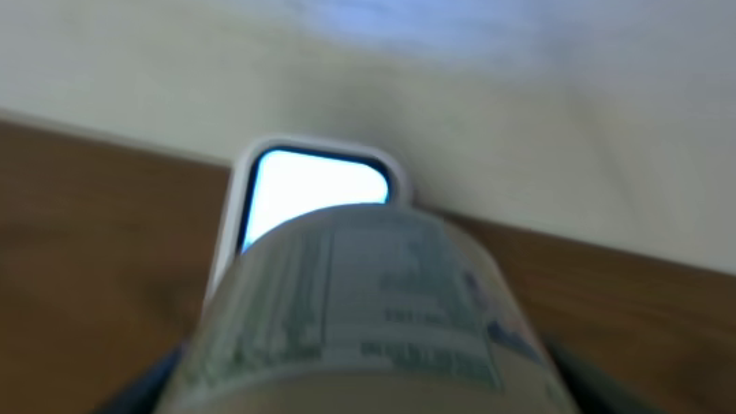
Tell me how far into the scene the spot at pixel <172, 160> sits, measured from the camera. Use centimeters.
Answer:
approx. 31.4 centimeters
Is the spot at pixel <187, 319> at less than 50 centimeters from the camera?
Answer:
yes
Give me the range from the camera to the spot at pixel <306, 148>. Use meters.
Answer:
approx. 0.227 meters
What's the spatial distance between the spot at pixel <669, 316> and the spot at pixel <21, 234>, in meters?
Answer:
approx. 0.435 meters
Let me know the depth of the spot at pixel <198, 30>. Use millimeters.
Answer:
approx. 227 millimeters
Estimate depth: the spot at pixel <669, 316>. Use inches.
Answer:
approx. 12.4 inches
